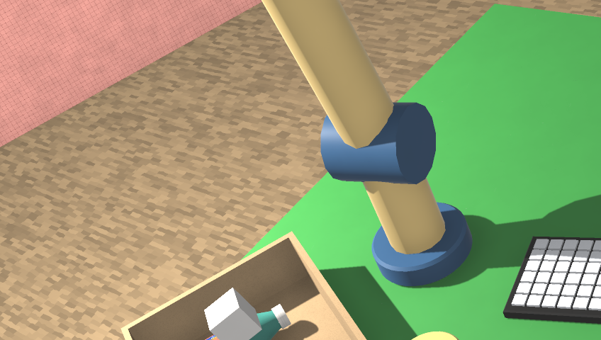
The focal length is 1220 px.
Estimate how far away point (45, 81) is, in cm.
430.6
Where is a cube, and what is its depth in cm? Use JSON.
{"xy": [232, 317], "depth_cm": 149.7}
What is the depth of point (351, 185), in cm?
178.8
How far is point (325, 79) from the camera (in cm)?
139.0
